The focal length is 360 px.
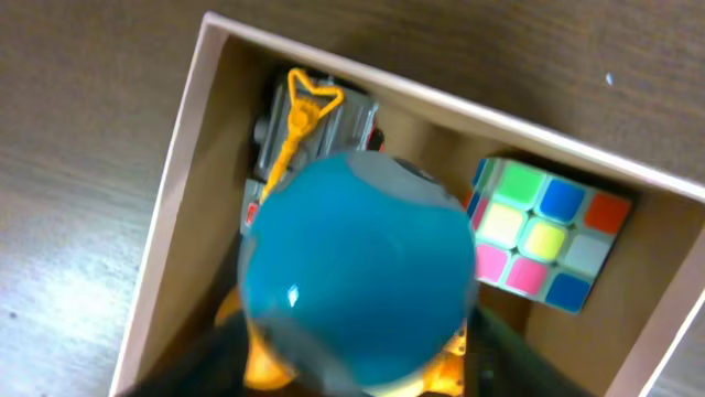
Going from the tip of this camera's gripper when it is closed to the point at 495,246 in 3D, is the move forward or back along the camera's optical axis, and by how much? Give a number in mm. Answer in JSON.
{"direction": "forward", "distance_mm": 68}

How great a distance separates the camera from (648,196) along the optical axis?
14.7 centimetres

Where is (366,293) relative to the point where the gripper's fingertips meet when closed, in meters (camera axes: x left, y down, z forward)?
(-0.004, -0.013, -0.013)

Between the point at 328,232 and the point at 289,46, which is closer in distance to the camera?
the point at 328,232

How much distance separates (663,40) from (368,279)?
0.22m

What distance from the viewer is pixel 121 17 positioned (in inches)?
9.29

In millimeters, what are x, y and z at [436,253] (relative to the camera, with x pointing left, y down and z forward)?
(-21, 14, 87)

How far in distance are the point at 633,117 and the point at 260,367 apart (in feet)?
0.80

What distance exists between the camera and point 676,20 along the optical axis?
0.19 m

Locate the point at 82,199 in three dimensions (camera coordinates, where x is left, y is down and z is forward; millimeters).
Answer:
(196, 1, 260)

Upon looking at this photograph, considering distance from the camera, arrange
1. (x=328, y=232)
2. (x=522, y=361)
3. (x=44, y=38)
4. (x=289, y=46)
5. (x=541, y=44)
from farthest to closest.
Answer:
(x=44, y=38) > (x=541, y=44) > (x=289, y=46) > (x=328, y=232) > (x=522, y=361)

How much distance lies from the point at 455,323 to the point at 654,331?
0.290 ft

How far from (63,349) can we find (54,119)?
0.18 m

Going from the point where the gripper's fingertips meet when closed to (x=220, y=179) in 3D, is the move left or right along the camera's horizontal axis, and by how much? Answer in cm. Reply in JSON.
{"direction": "left", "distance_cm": 6.0}

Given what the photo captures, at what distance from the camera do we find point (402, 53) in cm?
21.3

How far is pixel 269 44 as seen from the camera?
0.13 metres

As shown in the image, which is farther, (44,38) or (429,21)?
(44,38)

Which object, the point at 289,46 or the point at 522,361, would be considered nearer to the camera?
the point at 522,361

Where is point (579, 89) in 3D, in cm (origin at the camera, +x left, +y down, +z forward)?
(-13.1, -6.1, 20.1)

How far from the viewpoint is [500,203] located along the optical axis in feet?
0.52

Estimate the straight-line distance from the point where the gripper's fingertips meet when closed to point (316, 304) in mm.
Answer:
18

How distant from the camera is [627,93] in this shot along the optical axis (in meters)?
0.20

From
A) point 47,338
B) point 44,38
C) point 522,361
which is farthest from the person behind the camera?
point 47,338

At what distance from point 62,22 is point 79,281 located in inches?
7.35

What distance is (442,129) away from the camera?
0.21m

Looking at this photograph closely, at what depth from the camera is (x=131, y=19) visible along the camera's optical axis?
0.772 feet

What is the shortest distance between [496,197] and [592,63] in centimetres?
11.0
